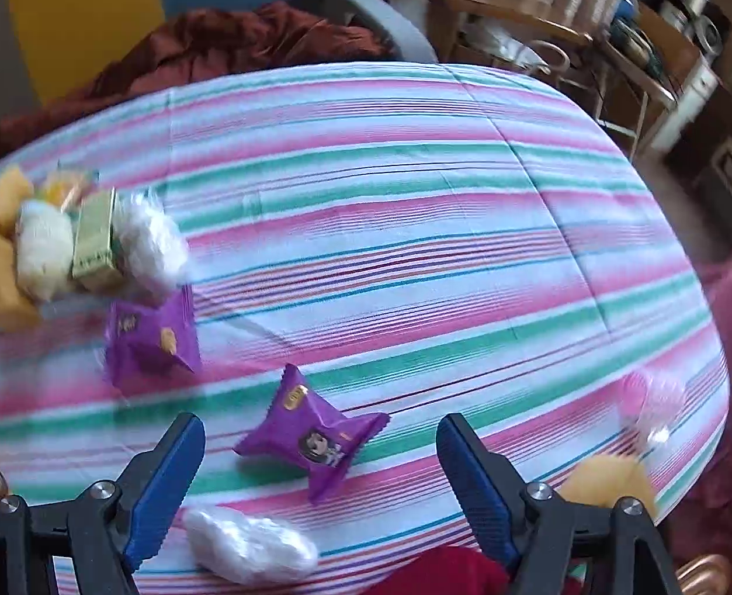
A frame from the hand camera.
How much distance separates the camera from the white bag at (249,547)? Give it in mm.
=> 131
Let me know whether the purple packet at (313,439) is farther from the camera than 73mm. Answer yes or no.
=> yes
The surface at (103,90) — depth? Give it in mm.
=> 376
